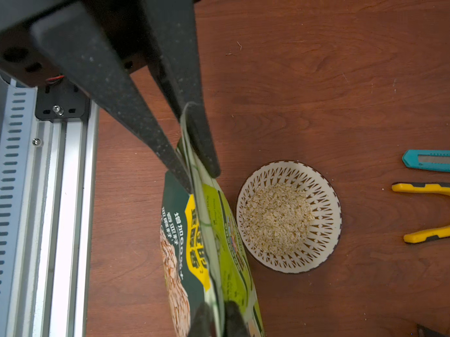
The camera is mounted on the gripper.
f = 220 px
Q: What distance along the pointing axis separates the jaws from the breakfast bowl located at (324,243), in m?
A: 0.133 metres more.
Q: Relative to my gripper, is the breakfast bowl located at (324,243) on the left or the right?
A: Easy: right.
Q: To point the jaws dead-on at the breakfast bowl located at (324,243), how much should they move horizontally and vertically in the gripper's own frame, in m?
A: Shift 0.116 metres to the right and 0.069 metres down.
